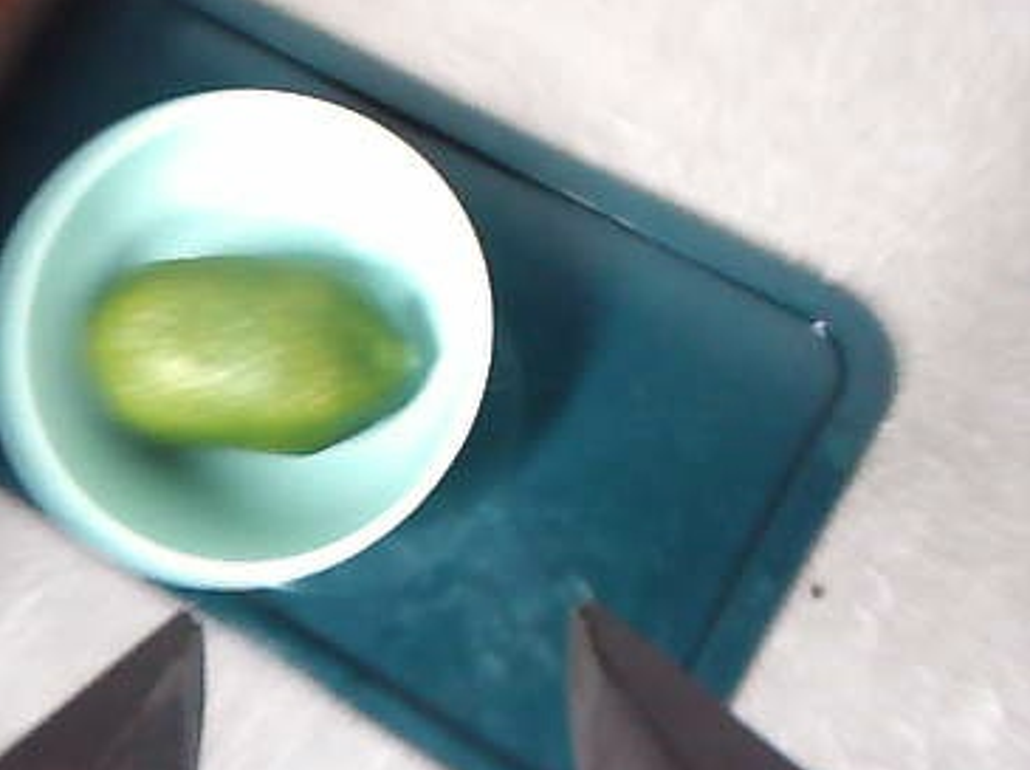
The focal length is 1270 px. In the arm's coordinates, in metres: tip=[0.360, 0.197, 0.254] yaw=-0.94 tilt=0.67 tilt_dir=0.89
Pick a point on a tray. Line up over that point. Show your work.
Tray: pixel (687, 393)
Going straight down, the gripper lands at: (539, 684)
Error right in the picture ≈ 0.041 m
Error up in the picture ≈ 0.077 m
Picture right, in the arm's axes = (cos(yaw), sin(yaw)) = (cos(-0.94), sin(-0.94)) = (0.590, -0.808)
Picture up, in the arm's axes = (-sin(yaw), cos(yaw)) = (0.808, 0.590)
Move = error right × picture right + error up × picture up = 0.041 × (0.590, -0.808) + 0.077 × (0.808, 0.590) = (0.086, 0.012) m
Target = tip + move = (0.360, 0.197) + (0.086, 0.012) = (0.446, 0.209) m
Distance to move = √(0.086² + 0.012²) = 0.087 m
Already lined up (within 0.02 m)? 0.087 ≥ 0.02, so no
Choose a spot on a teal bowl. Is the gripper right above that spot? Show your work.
Teal bowl: pixel (218, 173)
Going straight down, the gripper lands at: (539, 684)
Error right in the picture ≈ -0.078 m
Error up in the picture ≈ 0.129 m
Picture right, in the arm's axes = (cos(yaw), sin(yaw)) = (cos(-0.94), sin(-0.94)) = (0.590, -0.808)
Picture up, in the arm's axes = (-sin(yaw), cos(yaw)) = (0.808, 0.590)
Move = error right × picture right + error up × picture up = -0.078 × (0.590, -0.808) + 0.129 × (0.808, 0.590) = (0.058, 0.139) m
Target = tip + move = (0.360, 0.197) + (0.058, 0.139) = (0.418, 0.336) m
Distance to move = √(0.058² + 0.139²) = 0.151 m
Lined up (within 0.02 m)? 0.151 ≥ 0.02, so no
